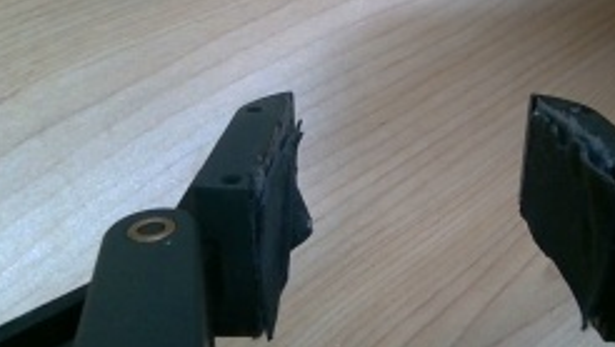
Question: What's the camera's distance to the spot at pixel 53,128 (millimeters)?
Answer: 157 mm

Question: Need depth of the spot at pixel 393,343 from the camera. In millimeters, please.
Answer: 160 mm

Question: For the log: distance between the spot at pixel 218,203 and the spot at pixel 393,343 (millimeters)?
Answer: 102 mm

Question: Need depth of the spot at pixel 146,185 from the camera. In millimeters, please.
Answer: 158 mm

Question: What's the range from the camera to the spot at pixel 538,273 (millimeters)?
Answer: 177 mm

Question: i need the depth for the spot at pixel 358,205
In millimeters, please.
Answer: 170 mm

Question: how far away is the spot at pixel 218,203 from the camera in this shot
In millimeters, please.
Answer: 76 mm

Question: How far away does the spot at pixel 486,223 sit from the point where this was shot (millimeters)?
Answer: 178 mm

